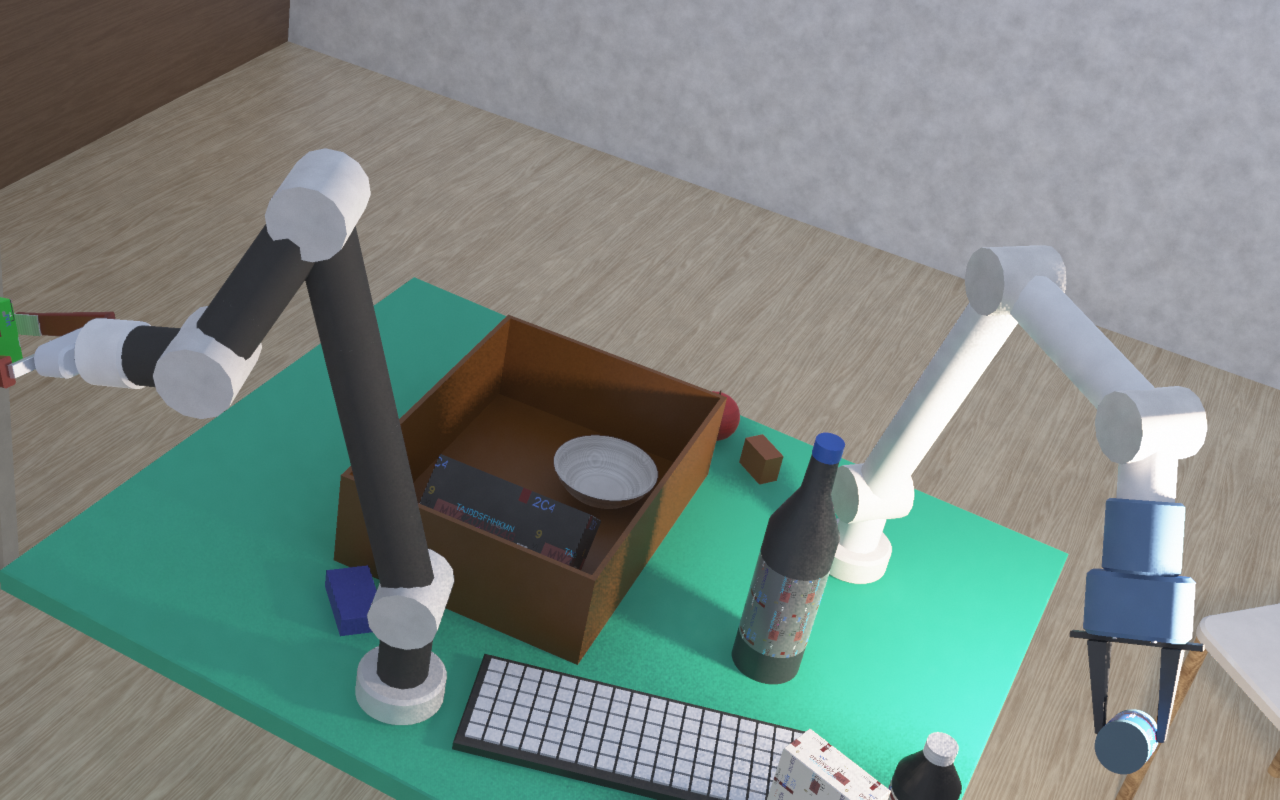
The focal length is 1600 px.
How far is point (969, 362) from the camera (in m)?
1.65
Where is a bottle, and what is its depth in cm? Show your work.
Location: (1126, 741)
Opposite edges: (1108, 722), (1146, 760)
Span in the image = √((1146 − 1108)² + (760 − 722)²) = 54 px
Physical span ≈ 4.5 cm
Depth = focal length × physical span / span in the image = 1600 × 4.5 / 54 = 133.3 cm
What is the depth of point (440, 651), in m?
1.69
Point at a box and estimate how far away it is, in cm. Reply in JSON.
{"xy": [350, 598], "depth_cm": 169.3}
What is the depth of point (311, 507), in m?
1.84
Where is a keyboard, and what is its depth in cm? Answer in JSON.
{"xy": [617, 735], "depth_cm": 161.0}
